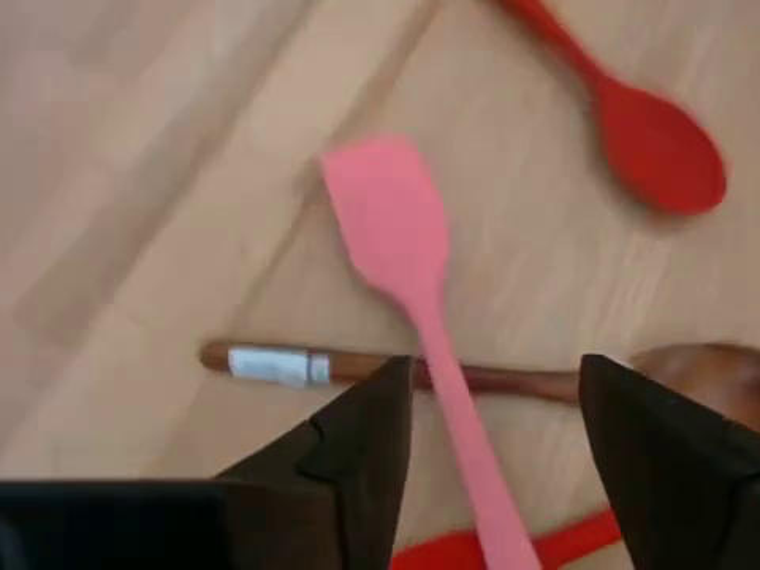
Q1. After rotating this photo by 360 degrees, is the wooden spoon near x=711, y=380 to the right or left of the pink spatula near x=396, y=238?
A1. Right

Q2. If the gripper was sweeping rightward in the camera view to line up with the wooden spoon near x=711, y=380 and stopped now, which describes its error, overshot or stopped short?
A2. Stopped short

